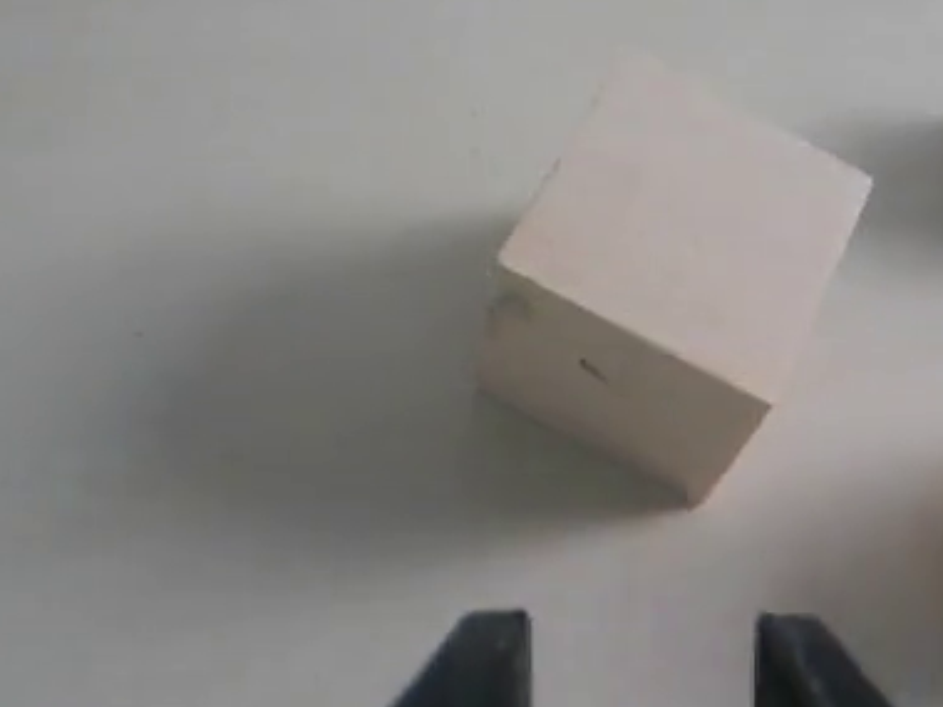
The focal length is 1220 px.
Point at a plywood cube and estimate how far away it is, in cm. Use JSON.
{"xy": [666, 266], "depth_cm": 31.7}
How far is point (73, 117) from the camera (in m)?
0.390
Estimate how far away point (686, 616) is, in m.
0.361
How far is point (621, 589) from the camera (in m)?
0.361
